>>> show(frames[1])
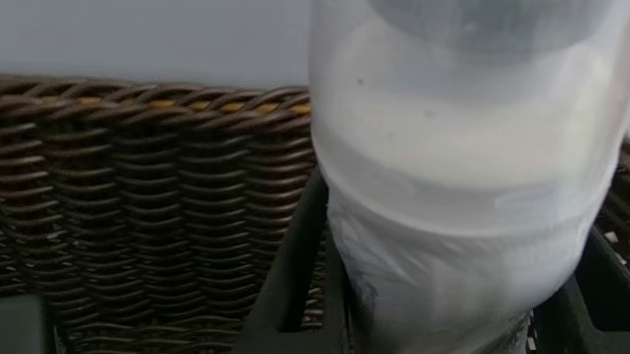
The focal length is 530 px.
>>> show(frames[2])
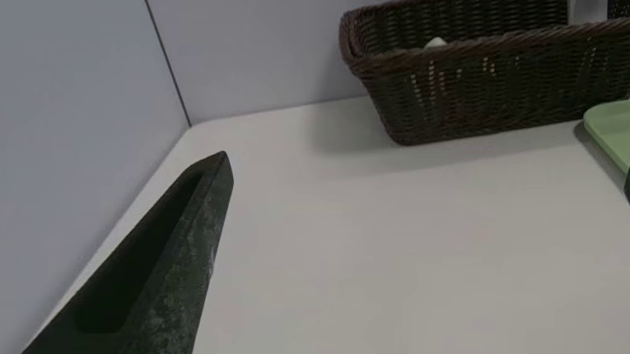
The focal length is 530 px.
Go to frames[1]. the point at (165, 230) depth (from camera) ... 202 mm
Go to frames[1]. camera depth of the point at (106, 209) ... 194 mm
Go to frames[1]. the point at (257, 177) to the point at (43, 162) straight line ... 66 mm
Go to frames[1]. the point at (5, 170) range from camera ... 182 mm
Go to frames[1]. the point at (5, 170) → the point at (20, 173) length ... 4 mm
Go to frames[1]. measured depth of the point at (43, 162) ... 181 mm
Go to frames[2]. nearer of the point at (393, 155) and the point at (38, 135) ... The point at (38, 135)
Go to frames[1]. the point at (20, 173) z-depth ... 184 mm
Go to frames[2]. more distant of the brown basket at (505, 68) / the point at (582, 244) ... The brown basket at (505, 68)
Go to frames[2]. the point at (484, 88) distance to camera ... 454 mm
